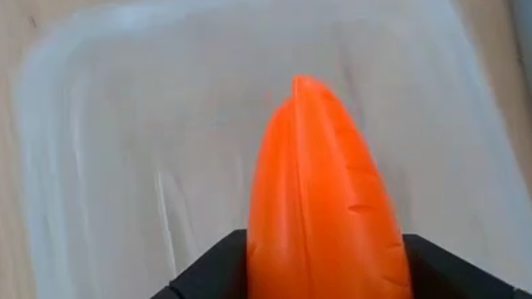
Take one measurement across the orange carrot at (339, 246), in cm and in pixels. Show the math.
Actual size ≈ 3.3 cm
Opposite edges: (247, 249), (403, 245)
Apparent size = √((403 − 247)² + (249 − 245)²) = 156 px
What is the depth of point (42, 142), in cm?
16.5
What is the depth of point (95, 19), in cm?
17.6
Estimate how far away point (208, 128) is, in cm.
16.8
